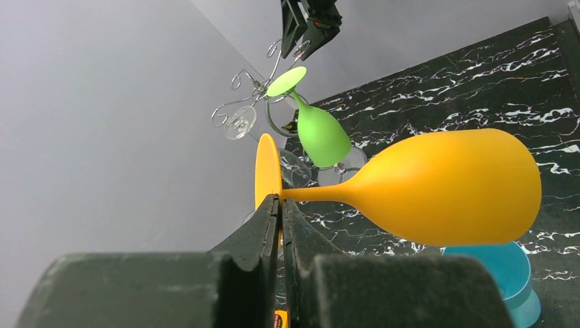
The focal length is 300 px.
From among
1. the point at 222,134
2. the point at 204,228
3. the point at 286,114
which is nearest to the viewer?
the point at 204,228

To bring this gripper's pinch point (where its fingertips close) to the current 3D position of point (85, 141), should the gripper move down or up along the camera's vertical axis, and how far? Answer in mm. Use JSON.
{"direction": "up", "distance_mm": 67}

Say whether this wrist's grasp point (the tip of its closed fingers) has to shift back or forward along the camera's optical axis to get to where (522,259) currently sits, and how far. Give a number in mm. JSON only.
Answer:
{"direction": "forward", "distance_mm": 168}

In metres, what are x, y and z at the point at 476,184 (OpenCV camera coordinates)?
(0.104, 0.009, 0.159)

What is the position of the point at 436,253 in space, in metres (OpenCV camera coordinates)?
(0.268, 0.152, 0.517)

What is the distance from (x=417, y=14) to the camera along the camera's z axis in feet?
2.277

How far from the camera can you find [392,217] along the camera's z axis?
0.570 feet

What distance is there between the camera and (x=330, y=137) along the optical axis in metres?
0.516

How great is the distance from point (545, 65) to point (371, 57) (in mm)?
381

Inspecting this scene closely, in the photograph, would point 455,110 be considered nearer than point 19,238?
No

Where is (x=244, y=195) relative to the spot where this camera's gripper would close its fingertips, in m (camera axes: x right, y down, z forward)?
(-0.112, 0.063, 0.696)

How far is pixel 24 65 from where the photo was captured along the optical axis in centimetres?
50.9

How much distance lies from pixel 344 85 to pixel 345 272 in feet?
3.134

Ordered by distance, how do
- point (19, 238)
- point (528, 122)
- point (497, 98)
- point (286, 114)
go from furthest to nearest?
point (286, 114) > point (497, 98) > point (528, 122) > point (19, 238)

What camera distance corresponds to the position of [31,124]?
1.660 ft

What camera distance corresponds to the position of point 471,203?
0.522 ft

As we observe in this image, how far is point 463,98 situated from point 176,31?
717 mm

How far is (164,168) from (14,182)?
0.263 m

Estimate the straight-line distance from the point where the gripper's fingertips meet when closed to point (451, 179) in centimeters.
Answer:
9.5

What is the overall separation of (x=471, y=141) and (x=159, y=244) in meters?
0.630

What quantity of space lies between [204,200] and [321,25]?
48.8cm

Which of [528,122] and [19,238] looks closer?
[19,238]

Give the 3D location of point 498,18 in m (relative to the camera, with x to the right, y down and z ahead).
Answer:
(0.483, -0.337, 0.660)

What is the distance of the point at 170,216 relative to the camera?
2.194ft

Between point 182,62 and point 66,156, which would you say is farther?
point 182,62

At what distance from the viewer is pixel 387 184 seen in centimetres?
17.2

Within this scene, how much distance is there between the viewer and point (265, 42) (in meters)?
0.867
